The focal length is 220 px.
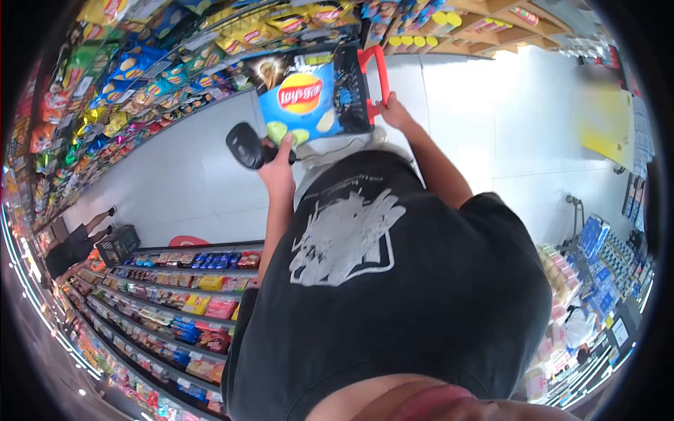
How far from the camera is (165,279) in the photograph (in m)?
1.515

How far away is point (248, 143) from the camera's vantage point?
353mm

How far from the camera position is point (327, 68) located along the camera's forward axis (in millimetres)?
324

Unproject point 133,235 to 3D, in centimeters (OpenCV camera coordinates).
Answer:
(-230.0, 31.2, 171.5)

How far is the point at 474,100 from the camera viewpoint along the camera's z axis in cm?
111.5

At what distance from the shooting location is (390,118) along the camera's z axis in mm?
500

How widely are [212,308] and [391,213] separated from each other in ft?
4.641

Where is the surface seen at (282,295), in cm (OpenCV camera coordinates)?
(-5.7, 10.5, 24.2)

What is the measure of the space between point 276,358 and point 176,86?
1.037 m

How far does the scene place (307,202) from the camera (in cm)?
41.4

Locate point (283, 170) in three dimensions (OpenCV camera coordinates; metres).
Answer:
(-0.089, -0.075, 0.406)

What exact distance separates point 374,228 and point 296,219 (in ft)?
0.549

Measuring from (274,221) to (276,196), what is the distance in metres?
0.053

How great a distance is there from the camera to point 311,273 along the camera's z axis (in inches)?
9.83

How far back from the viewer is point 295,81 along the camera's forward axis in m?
0.311

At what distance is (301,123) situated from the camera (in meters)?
0.377

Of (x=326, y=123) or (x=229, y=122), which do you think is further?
(x=229, y=122)

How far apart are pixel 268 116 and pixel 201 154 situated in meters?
1.501

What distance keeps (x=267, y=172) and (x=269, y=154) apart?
0.041 meters
